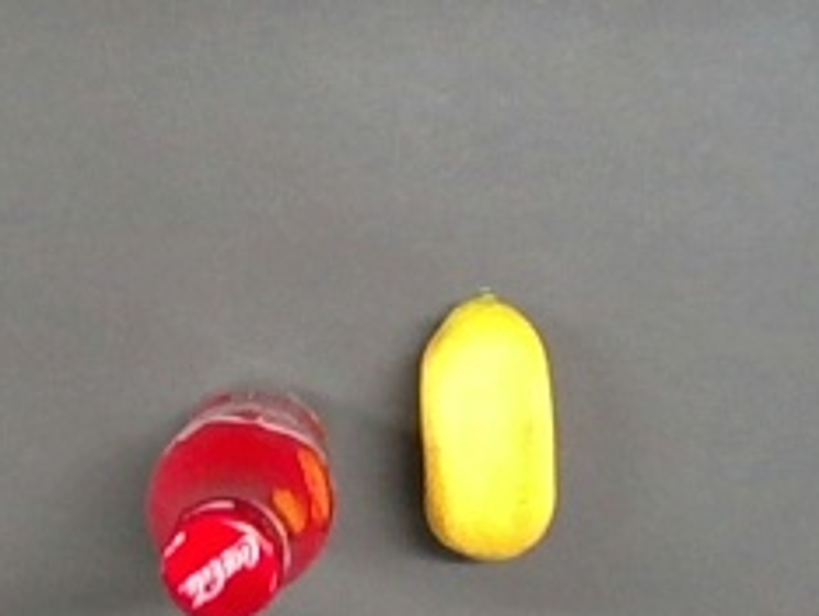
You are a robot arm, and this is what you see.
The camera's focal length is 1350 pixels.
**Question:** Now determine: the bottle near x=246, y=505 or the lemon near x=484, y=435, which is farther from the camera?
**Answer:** lemon

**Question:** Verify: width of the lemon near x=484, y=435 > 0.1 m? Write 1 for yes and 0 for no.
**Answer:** 0

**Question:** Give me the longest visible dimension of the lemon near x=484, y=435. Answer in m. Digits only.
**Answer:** 0.09

